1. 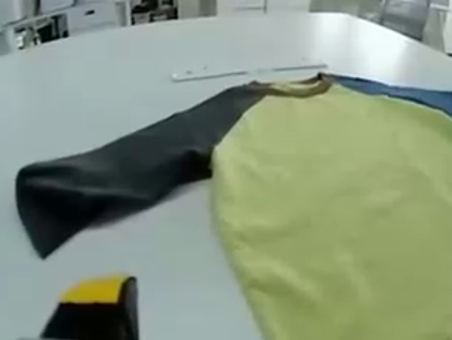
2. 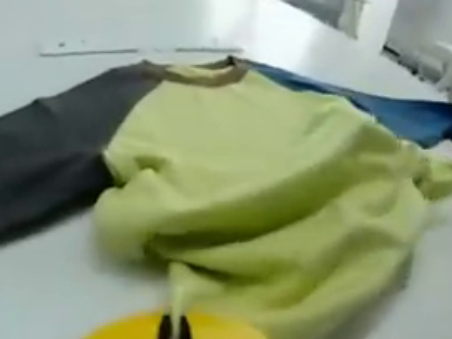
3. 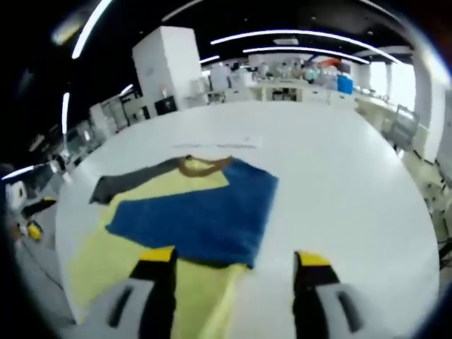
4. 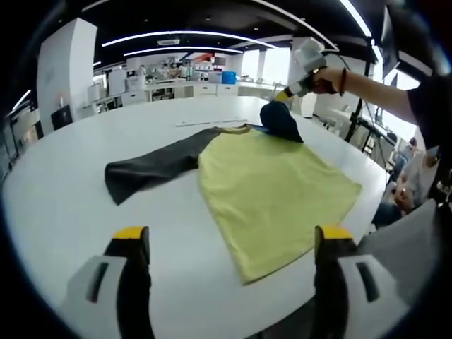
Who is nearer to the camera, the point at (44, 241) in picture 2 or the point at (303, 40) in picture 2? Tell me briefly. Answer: The point at (44, 241) in picture 2.
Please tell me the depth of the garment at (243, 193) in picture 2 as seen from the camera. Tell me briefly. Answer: Roughly 18.8 centimetres from the viewpoint.
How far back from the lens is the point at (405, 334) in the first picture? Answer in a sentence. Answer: That's 15.6 centimetres.
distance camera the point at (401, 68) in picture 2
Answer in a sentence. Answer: I'd say 70.3 centimetres.
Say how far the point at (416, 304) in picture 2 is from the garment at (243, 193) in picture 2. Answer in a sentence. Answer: That's roughly 14.4 centimetres.
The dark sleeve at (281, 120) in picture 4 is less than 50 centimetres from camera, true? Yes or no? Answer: yes
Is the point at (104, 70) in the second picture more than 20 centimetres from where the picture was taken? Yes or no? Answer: yes
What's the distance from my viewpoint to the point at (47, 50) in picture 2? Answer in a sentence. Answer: The depth is 38.8 centimetres.
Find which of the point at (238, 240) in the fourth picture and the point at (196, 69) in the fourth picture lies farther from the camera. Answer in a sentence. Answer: The farther one is the point at (196, 69) in the fourth picture.
